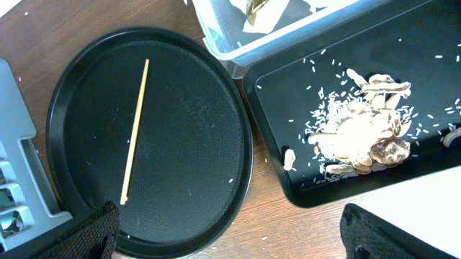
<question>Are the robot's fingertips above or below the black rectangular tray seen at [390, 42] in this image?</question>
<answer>below</answer>
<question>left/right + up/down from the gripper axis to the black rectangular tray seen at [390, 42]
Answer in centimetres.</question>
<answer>19.6 right; 5.0 up</answer>
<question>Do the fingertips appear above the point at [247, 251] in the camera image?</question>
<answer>yes</answer>
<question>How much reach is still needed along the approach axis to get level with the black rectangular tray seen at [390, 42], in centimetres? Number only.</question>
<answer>23.0</answer>
